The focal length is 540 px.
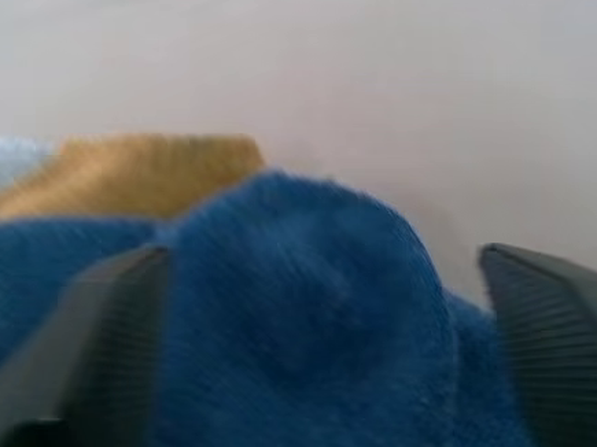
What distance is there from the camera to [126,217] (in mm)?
122

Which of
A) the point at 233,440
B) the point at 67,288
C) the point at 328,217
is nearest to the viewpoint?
the point at 67,288

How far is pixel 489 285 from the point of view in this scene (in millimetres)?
99

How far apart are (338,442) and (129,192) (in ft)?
0.255

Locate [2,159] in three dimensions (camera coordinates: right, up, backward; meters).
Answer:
(-0.080, 0.017, -0.143)

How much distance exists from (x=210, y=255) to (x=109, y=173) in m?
0.043

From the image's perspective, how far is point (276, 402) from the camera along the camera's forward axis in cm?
10.3

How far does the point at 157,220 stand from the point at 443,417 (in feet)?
0.253

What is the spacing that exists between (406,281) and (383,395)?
2.5 cm

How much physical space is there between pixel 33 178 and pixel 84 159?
0.014 metres

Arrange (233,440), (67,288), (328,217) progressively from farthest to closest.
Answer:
(328,217) > (233,440) > (67,288)

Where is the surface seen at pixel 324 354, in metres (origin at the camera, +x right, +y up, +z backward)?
(0.005, -0.026, -0.110)

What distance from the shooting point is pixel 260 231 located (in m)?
0.119

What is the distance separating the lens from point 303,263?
116 mm

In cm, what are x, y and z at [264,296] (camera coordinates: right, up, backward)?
(-0.7, -1.5, -11.2)

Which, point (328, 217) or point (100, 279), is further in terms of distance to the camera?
point (328, 217)

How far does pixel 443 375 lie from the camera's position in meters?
0.105

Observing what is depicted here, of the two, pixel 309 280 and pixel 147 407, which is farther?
pixel 309 280

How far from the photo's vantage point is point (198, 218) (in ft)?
0.390

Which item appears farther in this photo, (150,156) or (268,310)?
(150,156)

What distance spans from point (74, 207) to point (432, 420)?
0.092 meters

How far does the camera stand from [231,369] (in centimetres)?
10.4

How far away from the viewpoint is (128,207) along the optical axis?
0.431 ft
